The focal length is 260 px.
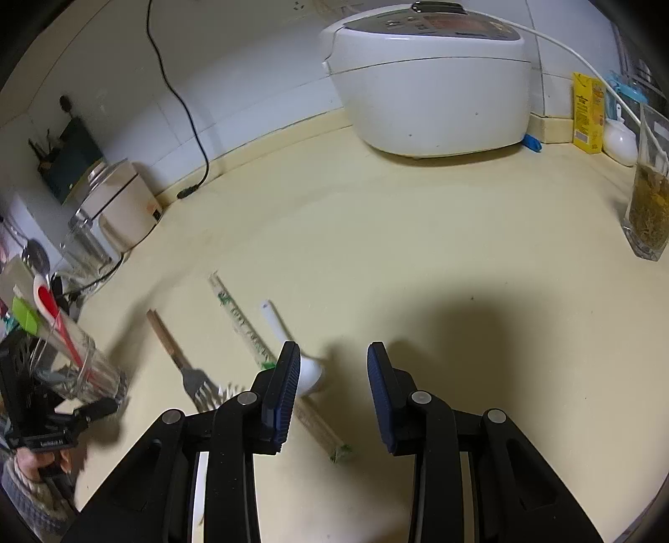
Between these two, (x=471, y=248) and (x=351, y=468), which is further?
(x=471, y=248)

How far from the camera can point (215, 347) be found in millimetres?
196

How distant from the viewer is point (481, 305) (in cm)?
14.3

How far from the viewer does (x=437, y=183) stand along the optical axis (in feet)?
0.796

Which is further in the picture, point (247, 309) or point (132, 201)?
point (132, 201)

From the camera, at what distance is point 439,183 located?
241 mm

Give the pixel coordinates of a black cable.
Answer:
[184,109]

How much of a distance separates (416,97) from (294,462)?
30.2 cm

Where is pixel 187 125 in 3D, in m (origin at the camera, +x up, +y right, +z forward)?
(0.366, -0.328, 0.439)

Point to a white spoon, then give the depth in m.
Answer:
(312,374), 0.146 m

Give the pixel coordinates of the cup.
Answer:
[84,368]

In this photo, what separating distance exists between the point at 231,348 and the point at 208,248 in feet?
0.598

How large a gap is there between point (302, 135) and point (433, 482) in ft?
1.945

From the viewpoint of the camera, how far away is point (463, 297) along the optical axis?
151mm

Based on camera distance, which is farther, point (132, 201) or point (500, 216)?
point (132, 201)

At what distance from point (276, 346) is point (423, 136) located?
243mm

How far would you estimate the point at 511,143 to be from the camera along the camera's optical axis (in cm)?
21.4

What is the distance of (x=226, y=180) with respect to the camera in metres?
0.498

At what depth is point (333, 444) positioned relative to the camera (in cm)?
12.0

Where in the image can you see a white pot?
(621, 140)

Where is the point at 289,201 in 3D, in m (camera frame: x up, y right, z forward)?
(0.108, -0.053, 0.317)

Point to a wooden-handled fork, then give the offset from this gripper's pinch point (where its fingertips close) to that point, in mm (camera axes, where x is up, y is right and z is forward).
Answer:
(197, 376), offset (-38, -110, 52)

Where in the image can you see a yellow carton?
[588, 113]
